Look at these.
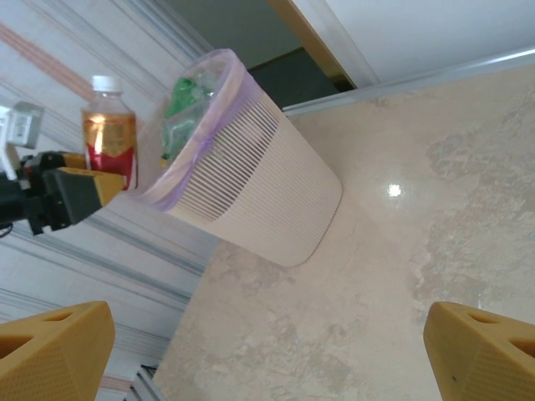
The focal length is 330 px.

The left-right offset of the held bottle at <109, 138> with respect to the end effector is 0.18 m to the left.
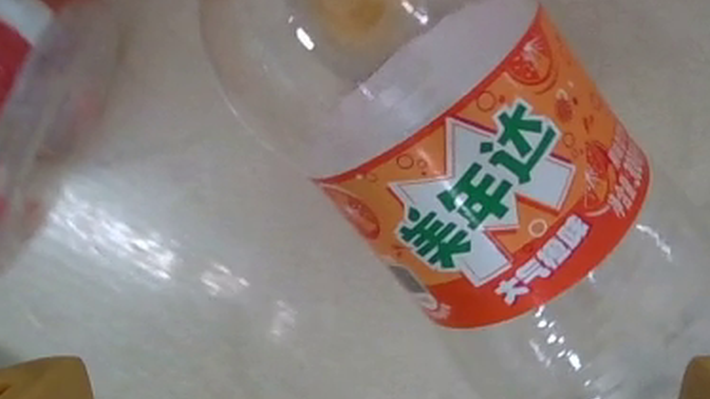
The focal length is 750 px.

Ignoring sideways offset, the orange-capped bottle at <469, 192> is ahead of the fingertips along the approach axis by 0.04 m.
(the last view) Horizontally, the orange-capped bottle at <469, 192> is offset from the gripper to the right.
